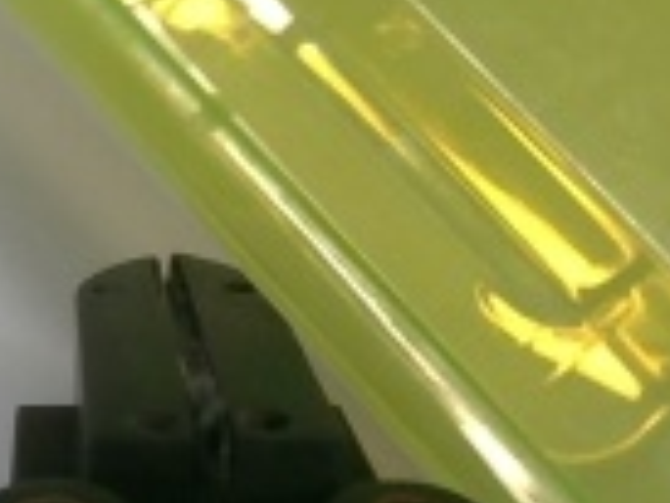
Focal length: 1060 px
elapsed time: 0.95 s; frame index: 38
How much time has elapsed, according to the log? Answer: 0.95 s
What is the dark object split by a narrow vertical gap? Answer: It is the gripper, with its two jaws nearly closed.
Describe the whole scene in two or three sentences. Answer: A glossy yellow-green object with bright yellow and white reflections fills most of the view, its edge slanting from the upper left to the bottom. A pair of dark jaws, pressed close together, sits at the lower left. The background behind them is a plain, blurry grey.
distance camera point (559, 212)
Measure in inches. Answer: 6.7 inches
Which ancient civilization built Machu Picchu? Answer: The Inca
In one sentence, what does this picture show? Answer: It is a blurry close-up of a shiny, translucent yellow-green object running diagonally across the view, with dark gripper jaws at the lower left.
